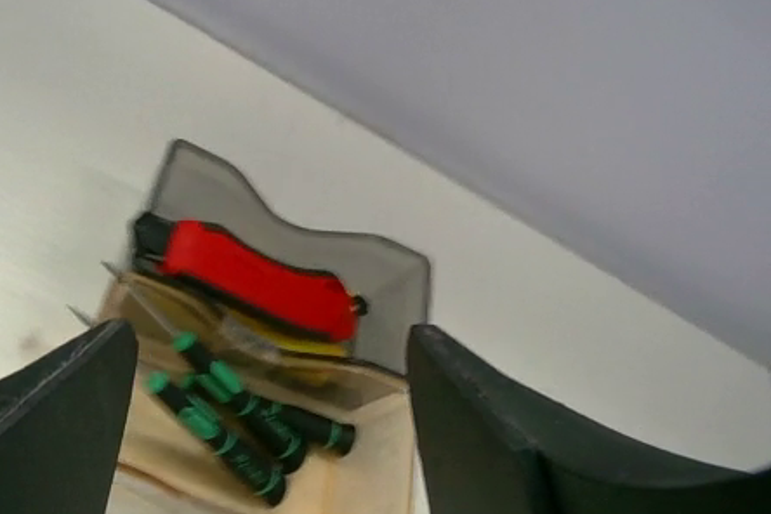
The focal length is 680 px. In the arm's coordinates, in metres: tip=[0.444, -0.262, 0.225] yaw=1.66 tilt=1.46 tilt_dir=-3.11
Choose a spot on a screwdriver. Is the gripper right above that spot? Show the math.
Screwdriver: at (254, 469)
Where the gripper would land: (59, 505)
Gap right in the image ~ 0.078 m
Gap up in the image ~ 0.019 m
Image right, in the arm's axes = (cos(yaw), sin(yaw)) = (cos(1.66), sin(1.66)) = (-0.089, 0.996)
Image up, in the arm's axes = (-sin(yaw), cos(yaw)) = (-0.996, -0.089)
Move = gap right * image right + gap up * image up = 0.078 * (-0.089, 0.996) + 0.019 * (-0.996, -0.089) = (-0.026, 0.076) m
New position = tip + move = (0.444, -0.262) + (-0.026, 0.076) = (0.418, -0.186) m
Distance to move = sqrt((-0.026)**2 + 0.076**2) = 0.080 m
Lined up (within 0.02 m)? 0.080 >= 0.02, so no
